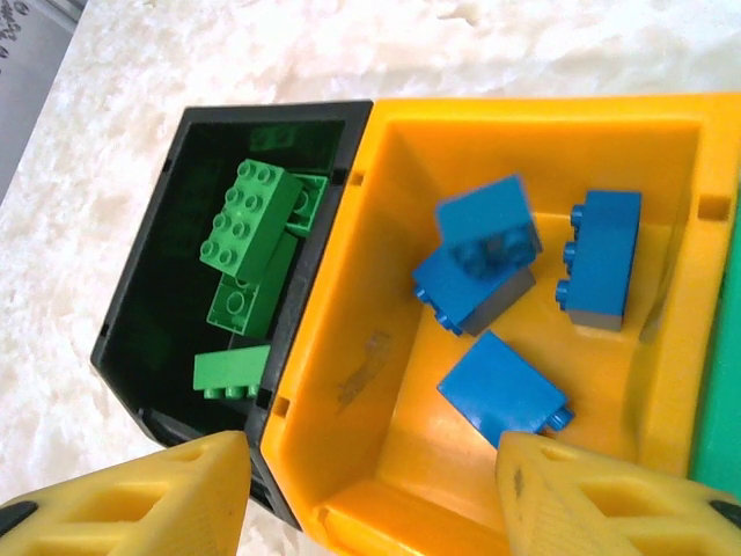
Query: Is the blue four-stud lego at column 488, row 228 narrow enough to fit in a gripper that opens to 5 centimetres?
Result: yes
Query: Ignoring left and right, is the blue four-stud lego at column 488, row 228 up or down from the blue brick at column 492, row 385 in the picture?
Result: up
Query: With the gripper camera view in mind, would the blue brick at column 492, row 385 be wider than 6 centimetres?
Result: no
